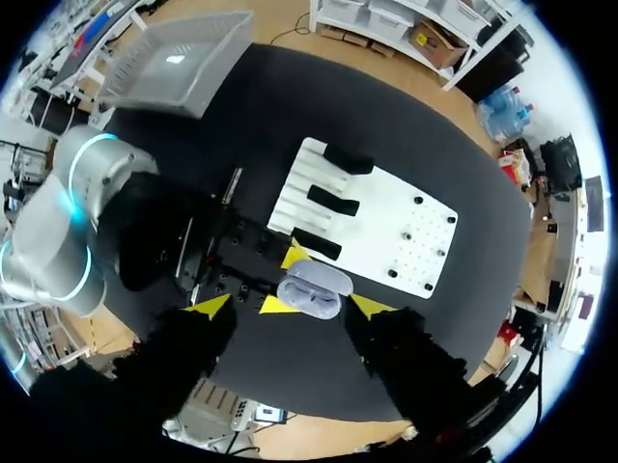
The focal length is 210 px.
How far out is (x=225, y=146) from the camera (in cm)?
29.0

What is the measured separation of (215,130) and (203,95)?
69 millimetres

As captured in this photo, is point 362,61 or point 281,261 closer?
point 281,261

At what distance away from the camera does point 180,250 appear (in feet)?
0.477

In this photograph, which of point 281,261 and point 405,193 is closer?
point 281,261

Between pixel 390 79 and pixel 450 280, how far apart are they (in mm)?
1406

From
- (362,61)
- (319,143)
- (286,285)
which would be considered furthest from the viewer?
(362,61)

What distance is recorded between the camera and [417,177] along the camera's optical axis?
286 millimetres

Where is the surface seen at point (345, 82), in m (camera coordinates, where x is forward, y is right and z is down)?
(0.287, 0.084, -0.250)

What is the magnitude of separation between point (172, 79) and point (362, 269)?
528 mm

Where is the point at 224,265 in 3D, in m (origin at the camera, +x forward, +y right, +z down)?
(0.164, -0.062, 0.035)

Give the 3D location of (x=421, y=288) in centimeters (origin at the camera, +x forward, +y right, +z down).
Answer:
(28.1, 20.5, 10.6)

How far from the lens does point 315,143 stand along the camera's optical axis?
28.0 cm

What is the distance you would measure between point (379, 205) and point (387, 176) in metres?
0.048

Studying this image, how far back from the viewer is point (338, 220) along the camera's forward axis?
282 millimetres

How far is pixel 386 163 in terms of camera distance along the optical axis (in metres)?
0.287

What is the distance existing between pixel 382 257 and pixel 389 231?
0.127ft

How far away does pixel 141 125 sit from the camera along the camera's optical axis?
0.957 ft

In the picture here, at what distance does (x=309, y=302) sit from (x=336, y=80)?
1.141 feet

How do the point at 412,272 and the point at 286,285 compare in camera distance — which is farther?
the point at 412,272

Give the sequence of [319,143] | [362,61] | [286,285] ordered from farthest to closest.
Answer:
1. [362,61]
2. [319,143]
3. [286,285]

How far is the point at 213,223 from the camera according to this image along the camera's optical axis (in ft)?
0.473

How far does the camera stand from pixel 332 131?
0.288m
